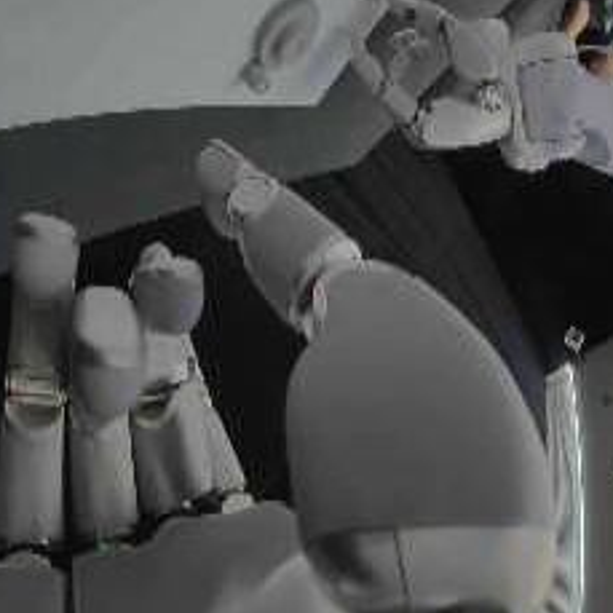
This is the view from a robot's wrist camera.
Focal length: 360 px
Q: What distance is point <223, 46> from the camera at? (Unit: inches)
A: About 9.4 in.
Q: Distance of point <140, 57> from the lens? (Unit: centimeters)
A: About 19.2 cm.
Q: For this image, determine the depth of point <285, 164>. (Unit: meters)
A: About 0.553 m.
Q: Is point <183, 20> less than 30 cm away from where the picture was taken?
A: Yes.
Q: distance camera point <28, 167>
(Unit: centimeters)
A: About 19.3 cm.
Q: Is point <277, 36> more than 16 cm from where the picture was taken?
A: Yes.
